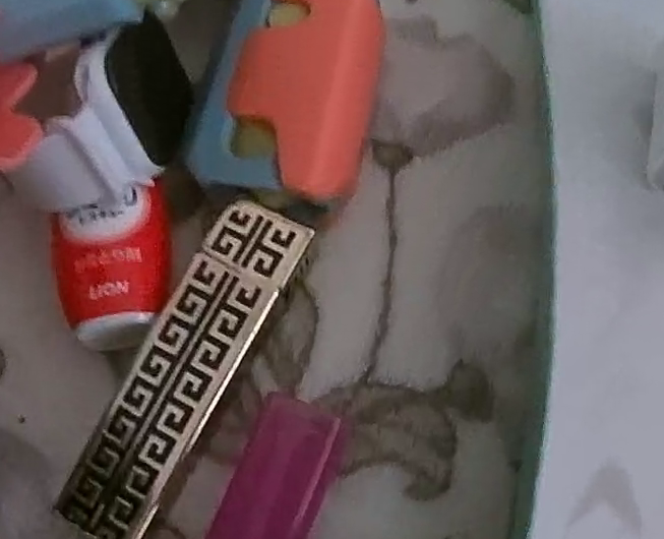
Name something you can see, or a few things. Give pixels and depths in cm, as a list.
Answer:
- gold patterned bar (183, 391): 12.2 cm
- red-and-white tube (112, 272): 12.7 cm
- smartwatch (147, 101): 13.2 cm

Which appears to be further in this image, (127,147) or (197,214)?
(197,214)

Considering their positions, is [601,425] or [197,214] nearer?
[601,425]

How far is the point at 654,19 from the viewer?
16.1 centimetres

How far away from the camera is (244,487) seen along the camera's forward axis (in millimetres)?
120

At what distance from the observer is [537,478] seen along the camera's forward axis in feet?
0.324

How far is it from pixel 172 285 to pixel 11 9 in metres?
0.074

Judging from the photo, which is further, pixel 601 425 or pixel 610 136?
pixel 610 136

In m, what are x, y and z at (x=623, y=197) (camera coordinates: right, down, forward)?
(0.072, -0.021, 0.143)

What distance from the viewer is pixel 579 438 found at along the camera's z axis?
0.413 ft

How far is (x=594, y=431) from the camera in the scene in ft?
0.414

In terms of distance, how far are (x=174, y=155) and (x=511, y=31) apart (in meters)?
0.100

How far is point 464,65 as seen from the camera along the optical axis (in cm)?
16.1

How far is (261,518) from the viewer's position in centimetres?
11.8

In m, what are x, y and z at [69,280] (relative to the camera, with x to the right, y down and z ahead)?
(-0.056, 0.001, 0.128)

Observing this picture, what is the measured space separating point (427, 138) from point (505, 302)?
4.5 centimetres

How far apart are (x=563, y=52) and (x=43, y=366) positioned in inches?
6.28

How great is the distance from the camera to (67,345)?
14.2 centimetres
